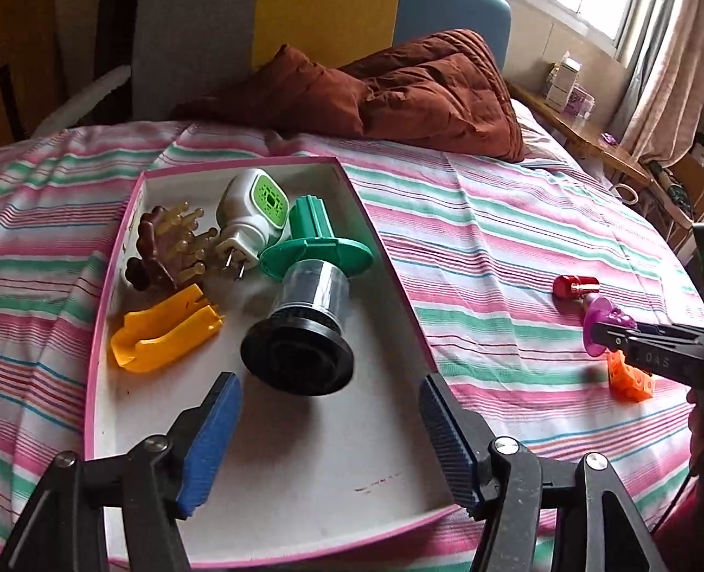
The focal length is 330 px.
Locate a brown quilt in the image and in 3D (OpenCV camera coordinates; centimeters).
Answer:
[430, 90], at (11.8, -28.3, 41.5)

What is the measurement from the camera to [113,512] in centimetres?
11.0

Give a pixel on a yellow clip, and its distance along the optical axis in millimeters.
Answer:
(164, 334), 167 millimeters

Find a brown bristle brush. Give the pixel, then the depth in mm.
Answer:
(164, 252), 172 mm

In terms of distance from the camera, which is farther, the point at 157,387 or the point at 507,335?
the point at 507,335

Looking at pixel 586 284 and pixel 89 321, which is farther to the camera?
pixel 586 284

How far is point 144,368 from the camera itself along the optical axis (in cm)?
16.1

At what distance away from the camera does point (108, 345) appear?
159 mm

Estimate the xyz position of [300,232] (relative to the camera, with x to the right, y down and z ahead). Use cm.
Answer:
(-3.5, -3.6, 22.2)

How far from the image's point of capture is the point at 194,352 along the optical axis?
18.5 centimetres

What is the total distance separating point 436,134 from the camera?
1.358ft

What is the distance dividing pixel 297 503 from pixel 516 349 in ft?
0.630

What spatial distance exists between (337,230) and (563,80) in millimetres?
1153

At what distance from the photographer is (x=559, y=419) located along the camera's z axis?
20.4cm

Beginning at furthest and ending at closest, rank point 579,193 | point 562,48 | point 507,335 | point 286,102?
point 562,48
point 579,193
point 286,102
point 507,335

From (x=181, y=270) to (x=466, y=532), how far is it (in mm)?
228

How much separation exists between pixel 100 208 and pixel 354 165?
27.6 centimetres

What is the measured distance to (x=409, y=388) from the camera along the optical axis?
0.644ft

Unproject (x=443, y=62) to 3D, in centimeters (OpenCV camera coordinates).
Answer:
(17.2, -40.3, 49.0)

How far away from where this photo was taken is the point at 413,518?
14.5 cm
